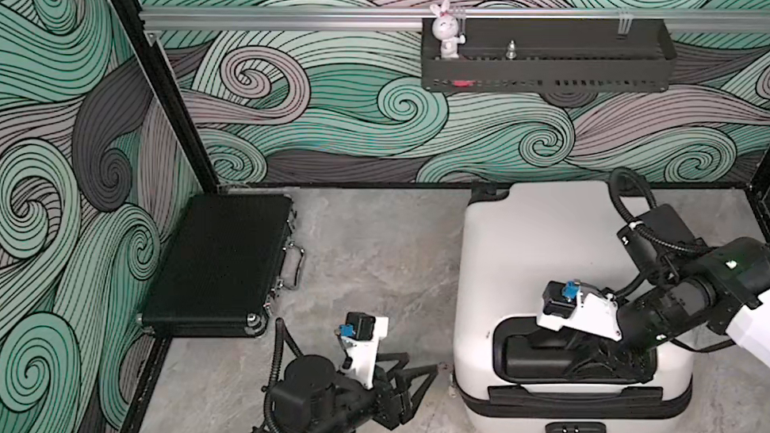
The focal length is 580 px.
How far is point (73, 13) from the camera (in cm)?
83.7
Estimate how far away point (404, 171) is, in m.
1.241
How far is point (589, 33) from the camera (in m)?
0.972
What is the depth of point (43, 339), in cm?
78.5
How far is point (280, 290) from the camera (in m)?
1.048
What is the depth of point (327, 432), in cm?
68.5
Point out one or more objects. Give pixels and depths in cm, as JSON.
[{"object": "black flat case", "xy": [222, 259], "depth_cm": 104.9}, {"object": "white bunny figurine", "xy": [445, 26], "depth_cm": 89.8}]
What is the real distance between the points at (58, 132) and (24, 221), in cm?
13.7
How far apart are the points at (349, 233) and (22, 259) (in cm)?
54.1
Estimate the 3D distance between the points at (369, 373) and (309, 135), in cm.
61.0
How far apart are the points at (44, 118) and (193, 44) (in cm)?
32.0
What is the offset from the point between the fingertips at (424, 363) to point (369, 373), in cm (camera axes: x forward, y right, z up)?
-8.8, -6.3, 0.8
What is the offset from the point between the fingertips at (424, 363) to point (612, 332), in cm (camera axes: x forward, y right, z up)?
-17.7, 21.7, 7.4
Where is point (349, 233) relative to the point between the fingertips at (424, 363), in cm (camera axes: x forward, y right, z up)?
35.4, -17.4, 18.1
